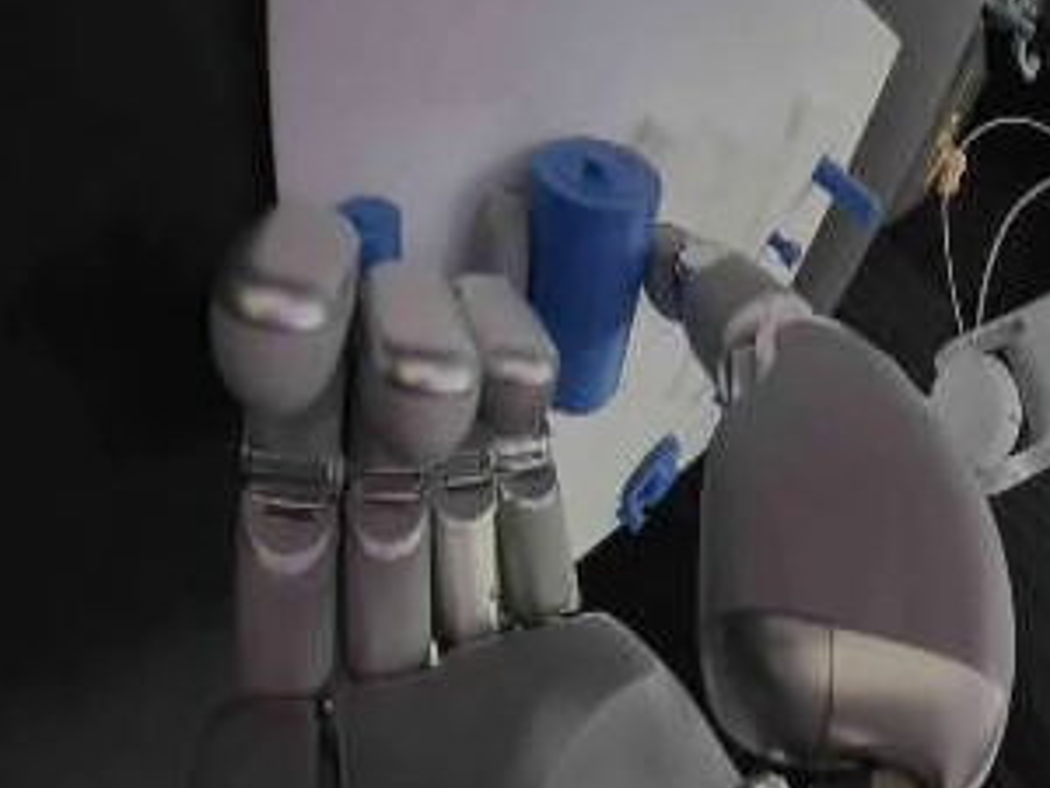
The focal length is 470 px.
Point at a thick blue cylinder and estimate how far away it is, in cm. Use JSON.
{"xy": [589, 201], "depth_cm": 10.6}
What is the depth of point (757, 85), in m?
0.173
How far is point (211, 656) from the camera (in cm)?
13.7
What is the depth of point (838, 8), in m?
0.184
